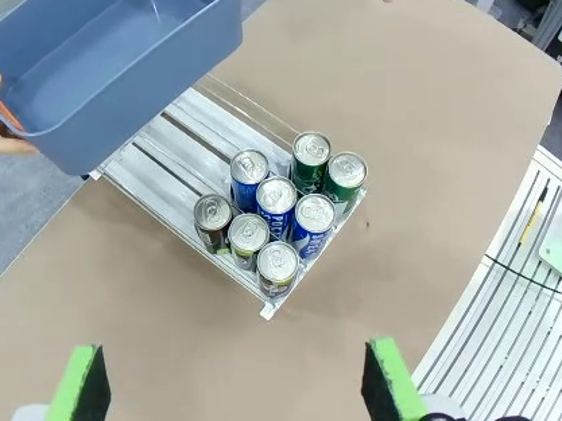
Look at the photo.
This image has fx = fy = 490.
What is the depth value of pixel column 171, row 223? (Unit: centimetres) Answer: 73.1
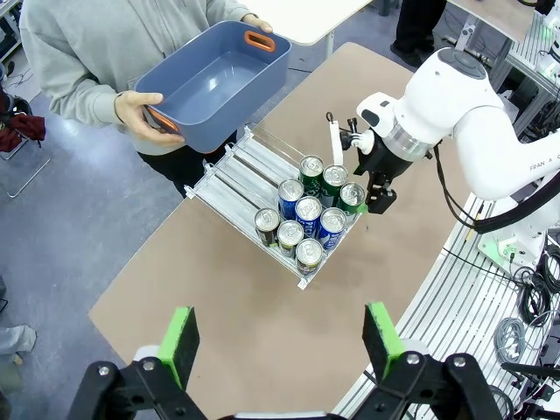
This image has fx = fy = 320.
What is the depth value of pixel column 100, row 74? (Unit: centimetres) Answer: 55.9
